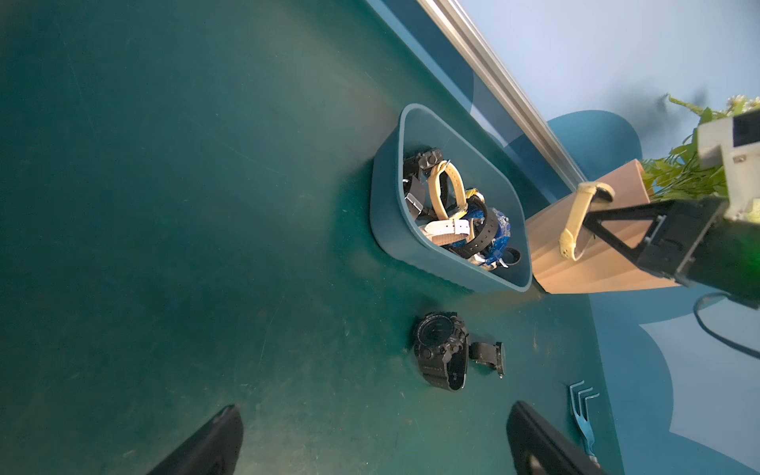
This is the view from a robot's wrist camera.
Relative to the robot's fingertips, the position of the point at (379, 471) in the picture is lower.
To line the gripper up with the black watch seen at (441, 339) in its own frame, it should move 2 inches to the right and 4 inches down.
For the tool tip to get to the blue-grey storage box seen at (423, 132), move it 2 inches to the right, 2 inches up and 11 inches forward.
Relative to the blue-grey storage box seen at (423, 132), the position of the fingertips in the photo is lower.
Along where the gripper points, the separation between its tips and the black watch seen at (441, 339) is 5 inches.
